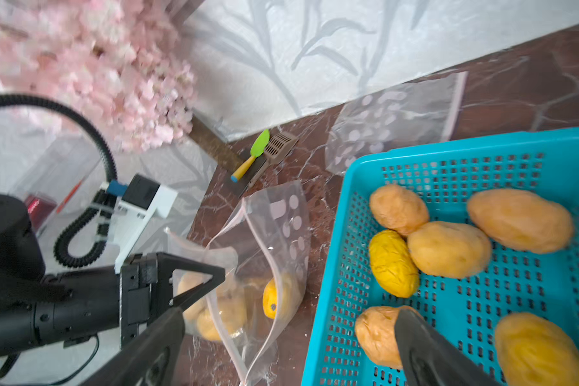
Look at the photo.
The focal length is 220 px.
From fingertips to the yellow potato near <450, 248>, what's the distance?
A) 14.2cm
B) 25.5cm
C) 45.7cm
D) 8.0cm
B
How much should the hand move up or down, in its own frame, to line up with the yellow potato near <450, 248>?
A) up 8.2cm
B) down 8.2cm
B
